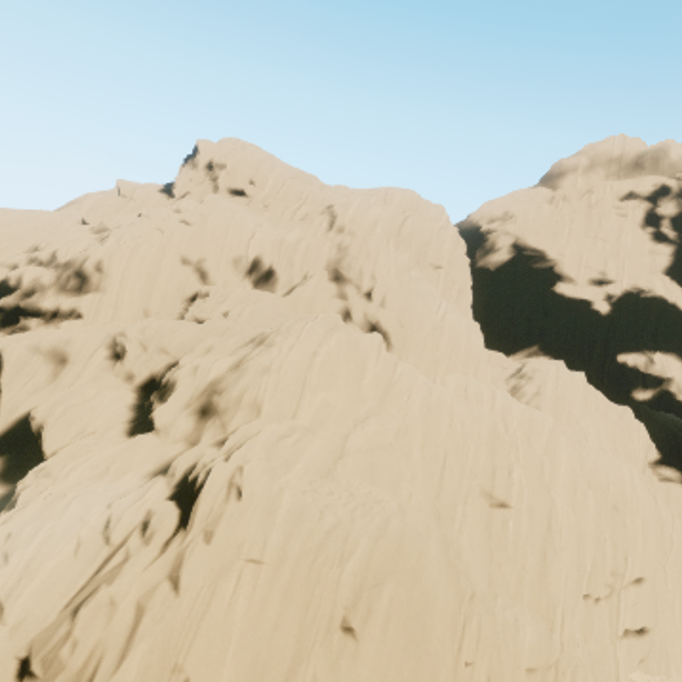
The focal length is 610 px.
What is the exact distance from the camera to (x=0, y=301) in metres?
42.3

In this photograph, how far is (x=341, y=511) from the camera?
19.6m

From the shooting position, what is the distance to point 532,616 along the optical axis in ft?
90.4

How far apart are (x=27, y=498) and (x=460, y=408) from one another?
20.4m

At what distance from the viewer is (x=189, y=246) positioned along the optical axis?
138 feet

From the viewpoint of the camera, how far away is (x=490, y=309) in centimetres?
6226

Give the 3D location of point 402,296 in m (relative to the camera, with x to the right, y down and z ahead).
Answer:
(4.64, -3.58, 45.41)

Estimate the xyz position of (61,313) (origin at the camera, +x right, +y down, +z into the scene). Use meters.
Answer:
(-18.36, -2.07, 40.61)

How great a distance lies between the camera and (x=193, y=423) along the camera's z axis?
2510cm

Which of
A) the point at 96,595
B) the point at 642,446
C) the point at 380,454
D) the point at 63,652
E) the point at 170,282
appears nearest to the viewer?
the point at 63,652

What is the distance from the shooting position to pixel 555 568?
98.0 feet

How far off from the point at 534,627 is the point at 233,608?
14867 mm

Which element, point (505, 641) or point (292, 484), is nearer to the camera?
point (292, 484)

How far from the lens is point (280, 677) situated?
16.4 m

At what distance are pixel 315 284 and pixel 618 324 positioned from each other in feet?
100

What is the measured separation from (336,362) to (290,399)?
4.33m

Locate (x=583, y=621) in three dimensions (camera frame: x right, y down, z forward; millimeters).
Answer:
(12430, 13920, 33964)

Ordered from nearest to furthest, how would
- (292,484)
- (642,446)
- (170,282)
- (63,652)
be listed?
(63,652)
(292,484)
(170,282)
(642,446)

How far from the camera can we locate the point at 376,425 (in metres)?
26.8

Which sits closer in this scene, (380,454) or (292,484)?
(292,484)

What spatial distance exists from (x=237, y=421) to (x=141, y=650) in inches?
360

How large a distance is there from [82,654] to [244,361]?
41.7 feet

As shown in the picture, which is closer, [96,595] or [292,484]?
[96,595]
